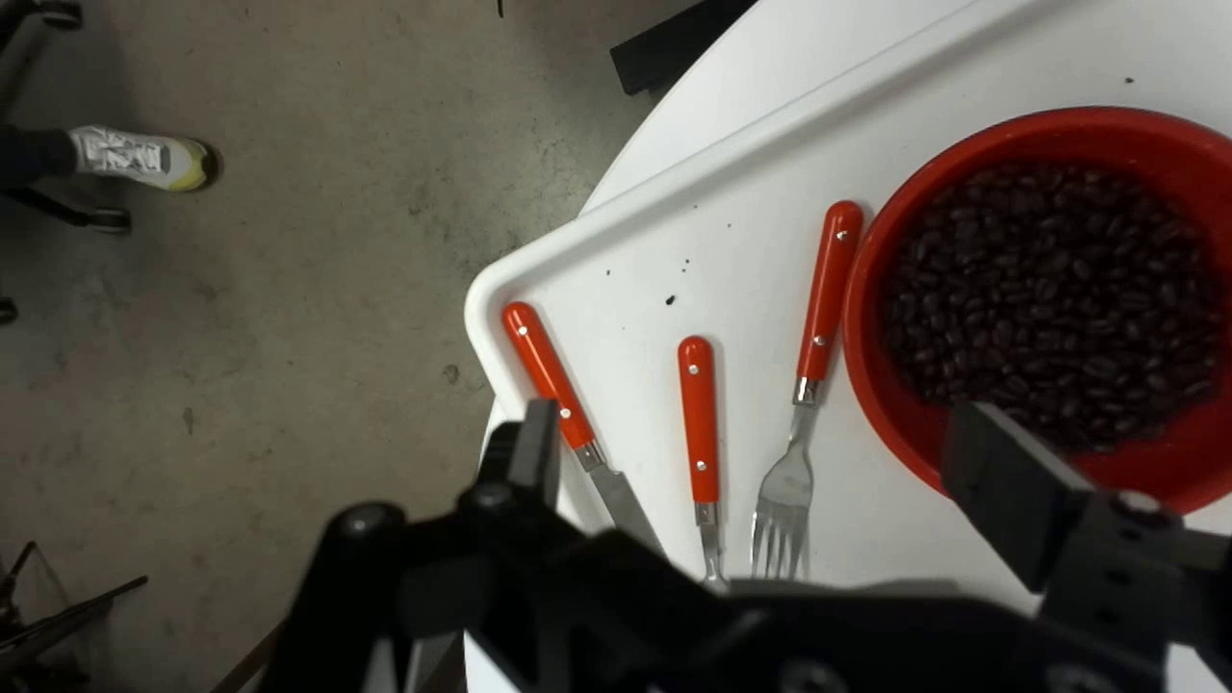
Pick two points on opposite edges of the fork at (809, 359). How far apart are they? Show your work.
Actual size ≈ 19.4 cm
Edge pixels: (772, 577), (836, 202)
Apparent size = √((836 - 772)² + (577 - 202)²) = 380 px
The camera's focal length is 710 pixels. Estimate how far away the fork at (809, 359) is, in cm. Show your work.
Distance = focal length · actual size / apparent size = 710 · 19.4 / 380 = 36.2 cm
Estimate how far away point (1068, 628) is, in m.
0.08
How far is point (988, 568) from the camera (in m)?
0.34
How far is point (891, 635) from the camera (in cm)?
9.0
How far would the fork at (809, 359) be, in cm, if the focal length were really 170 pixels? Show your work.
Distance = focal length · actual size / apparent size = 170 · 19.4 / 380 = 8.7 cm
